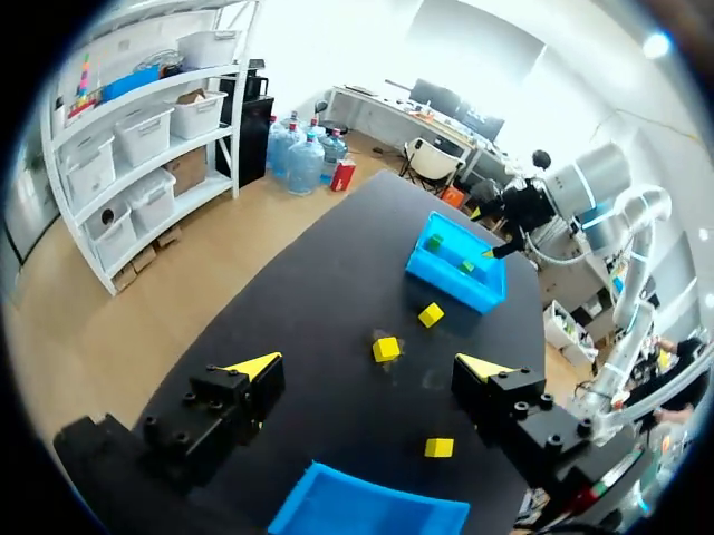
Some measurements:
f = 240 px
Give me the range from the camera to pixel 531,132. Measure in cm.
192.6 cm
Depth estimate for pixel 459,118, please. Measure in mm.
2262 mm
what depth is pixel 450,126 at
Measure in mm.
2191 mm
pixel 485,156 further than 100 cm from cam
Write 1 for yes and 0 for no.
1
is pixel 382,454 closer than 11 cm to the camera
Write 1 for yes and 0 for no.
0
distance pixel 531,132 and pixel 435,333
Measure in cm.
298.4 cm
